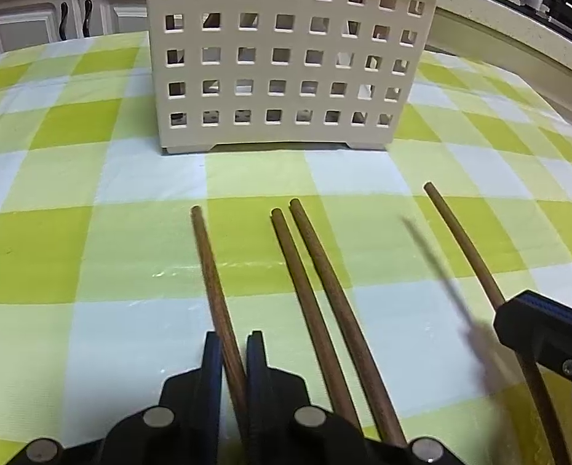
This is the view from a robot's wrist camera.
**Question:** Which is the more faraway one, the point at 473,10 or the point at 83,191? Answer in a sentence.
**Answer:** Comparing the point at 473,10 with the point at 83,191, the object at greater depth is the point at 473,10.

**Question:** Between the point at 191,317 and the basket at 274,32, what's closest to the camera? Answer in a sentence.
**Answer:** Of the point at 191,317 and the basket at 274,32, the shallower in depth is the point at 191,317.

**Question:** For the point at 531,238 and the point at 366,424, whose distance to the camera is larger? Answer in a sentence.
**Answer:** Given the point at 531,238 and the point at 366,424, the farther one from the lens is the point at 531,238.

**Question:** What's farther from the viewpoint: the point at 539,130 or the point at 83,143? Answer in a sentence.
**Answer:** Comparing the point at 83,143 and the point at 539,130, the more distant object is the point at 539,130.

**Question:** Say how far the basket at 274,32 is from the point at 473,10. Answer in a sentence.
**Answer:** The basket at 274,32 and the point at 473,10 are 16.7 inches apart.

